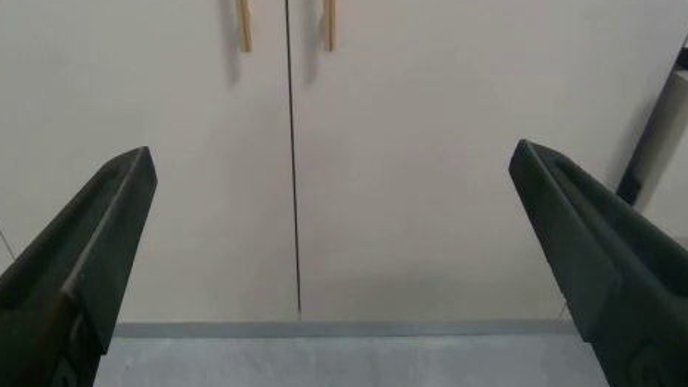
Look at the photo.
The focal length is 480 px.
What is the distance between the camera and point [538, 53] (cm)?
49.9 centimeters.
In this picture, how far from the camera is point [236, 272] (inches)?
26.3 inches.
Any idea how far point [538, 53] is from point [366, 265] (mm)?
339 millimeters.
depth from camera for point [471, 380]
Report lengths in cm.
80.6 centimeters.
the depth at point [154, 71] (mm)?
477 millimeters.
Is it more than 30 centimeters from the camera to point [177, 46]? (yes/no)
Yes.
